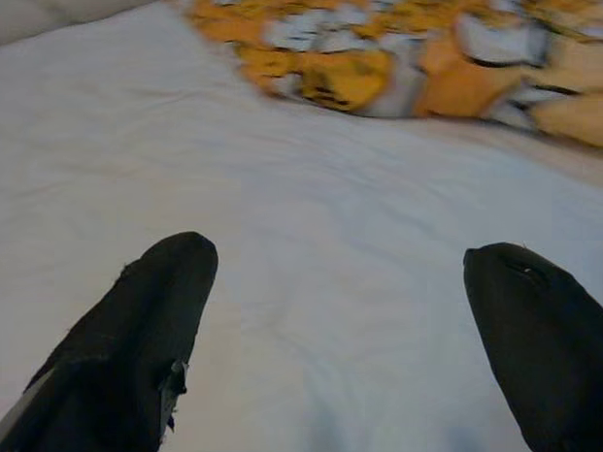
pixel (441,377) distance from viewpoint (mm) = 281
which farther pixel (309,189) or pixel (343,363) = pixel (309,189)
farther from camera (pixel (461,239) vs pixel (421,329)) = pixel (461,239)
nearer of pixel (551,290) and pixel (557,122) = pixel (551,290)
pixel (557,122) to pixel (309,189) straight line (mm) = 265
measured distance pixel (421,329) to pixel (551,290) (mm) = 247
